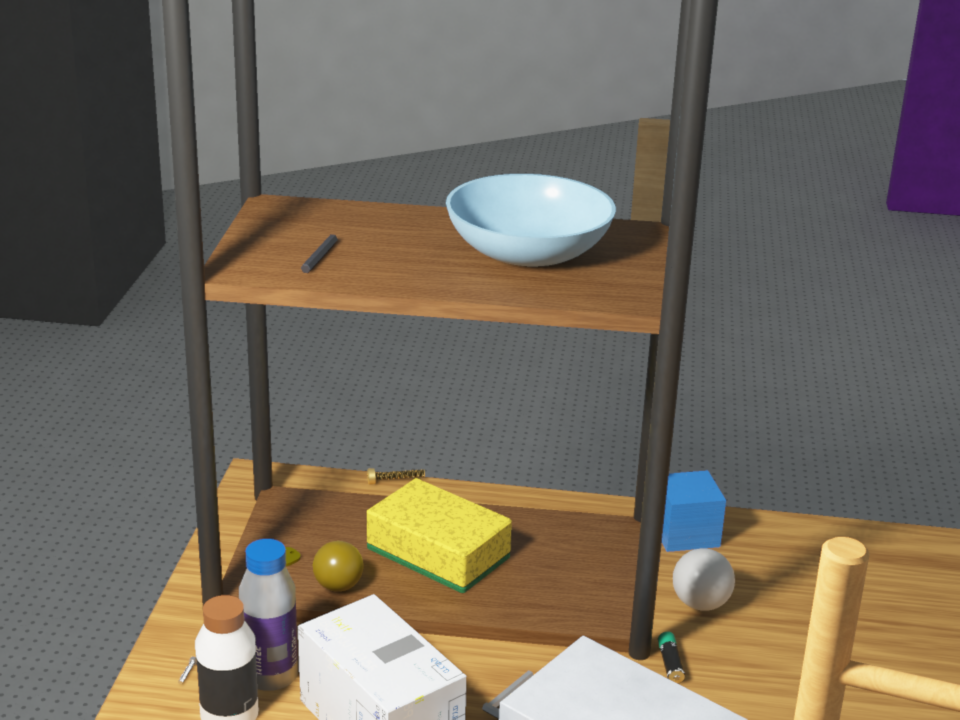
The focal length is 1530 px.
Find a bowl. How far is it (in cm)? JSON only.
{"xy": [530, 216], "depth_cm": 124.8}
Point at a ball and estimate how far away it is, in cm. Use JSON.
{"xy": [338, 566], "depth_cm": 127.2}
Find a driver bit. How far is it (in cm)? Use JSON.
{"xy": [319, 253], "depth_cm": 118.1}
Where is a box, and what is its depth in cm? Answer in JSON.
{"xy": [375, 668], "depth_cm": 111.6}
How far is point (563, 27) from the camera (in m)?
4.806
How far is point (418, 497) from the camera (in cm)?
135.6
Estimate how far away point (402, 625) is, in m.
1.162
